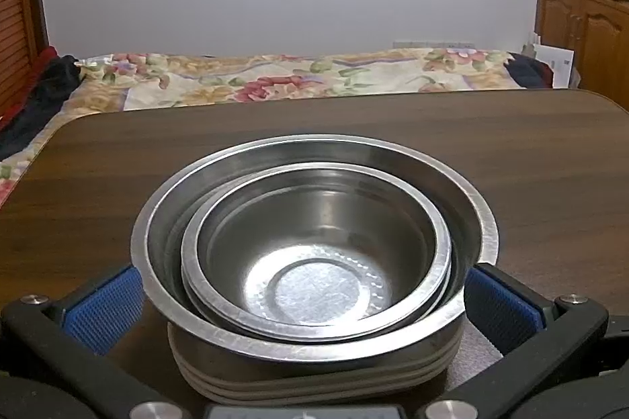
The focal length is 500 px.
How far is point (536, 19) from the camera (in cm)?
234.8
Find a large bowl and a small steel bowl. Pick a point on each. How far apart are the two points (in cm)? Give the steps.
Large bowl: at (162, 221), depth ≈ 25.6 cm
Small steel bowl: at (300, 252), depth ≈ 29.0 cm
Difference in the image plane ≈ 7.6 cm
Depth difference = 29.0 - 25.6 = 3.4 cm
Total distance = √(difference in the image plane² + depth difference²) = √(7.6² + 3.4²) = 8.3 cm
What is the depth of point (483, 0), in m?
2.303
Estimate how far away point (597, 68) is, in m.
1.853
